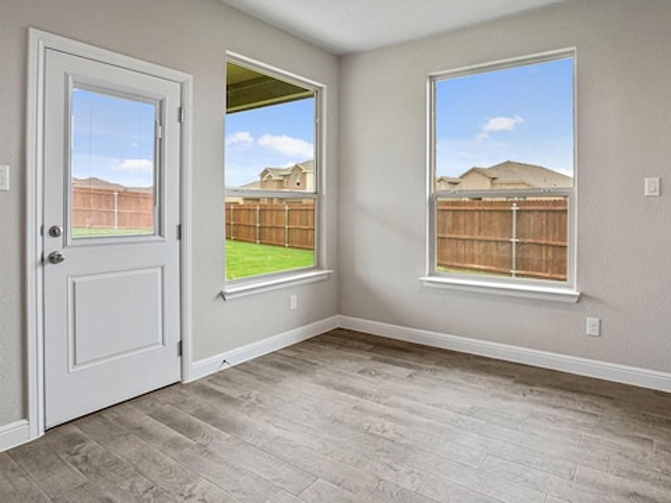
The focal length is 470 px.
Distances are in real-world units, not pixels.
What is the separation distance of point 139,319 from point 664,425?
3.09 meters

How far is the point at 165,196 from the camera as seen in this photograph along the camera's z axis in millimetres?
3054

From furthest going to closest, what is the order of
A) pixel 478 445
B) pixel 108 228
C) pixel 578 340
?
pixel 578 340, pixel 108 228, pixel 478 445

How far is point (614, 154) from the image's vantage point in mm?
3124

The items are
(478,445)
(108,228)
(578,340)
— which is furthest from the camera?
(578,340)

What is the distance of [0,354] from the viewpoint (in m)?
2.36

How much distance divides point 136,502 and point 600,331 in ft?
9.79

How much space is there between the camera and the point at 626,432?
8.07ft

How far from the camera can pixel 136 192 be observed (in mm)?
2929

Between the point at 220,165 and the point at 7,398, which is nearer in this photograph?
the point at 7,398

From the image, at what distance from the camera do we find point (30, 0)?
94.6 inches

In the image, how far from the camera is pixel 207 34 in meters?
3.28

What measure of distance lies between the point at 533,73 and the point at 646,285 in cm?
173

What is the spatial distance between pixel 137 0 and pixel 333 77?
6.47ft

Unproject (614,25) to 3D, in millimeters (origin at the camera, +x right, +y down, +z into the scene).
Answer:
(1852, -1499, 3084)

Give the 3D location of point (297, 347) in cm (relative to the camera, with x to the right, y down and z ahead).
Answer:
(-32, 81, 403)

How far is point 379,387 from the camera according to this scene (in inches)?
123

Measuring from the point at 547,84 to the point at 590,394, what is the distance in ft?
7.27

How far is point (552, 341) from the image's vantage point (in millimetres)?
3439

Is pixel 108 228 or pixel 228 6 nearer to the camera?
pixel 108 228

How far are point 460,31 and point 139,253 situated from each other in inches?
116

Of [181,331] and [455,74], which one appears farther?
[455,74]

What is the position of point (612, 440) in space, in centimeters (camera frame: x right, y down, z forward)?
(142, 97, 237)
